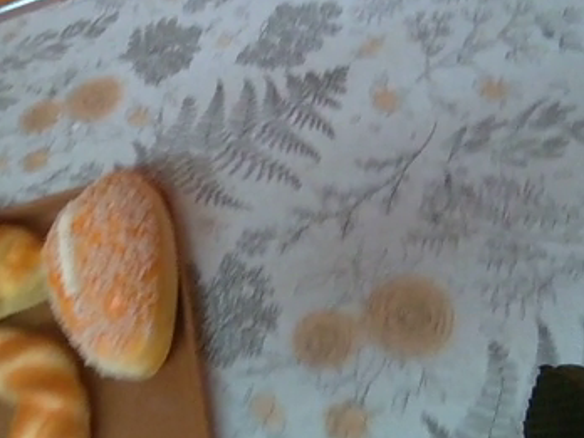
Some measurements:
[request] To retreat from the brown tray near <150, 423>, should a gripper at the image's centre head right or left in the picture?
[reply] right
[request] Does the part of the brown tray near <150, 423> lie within pixel columns width / 2 to width?
[reply] no
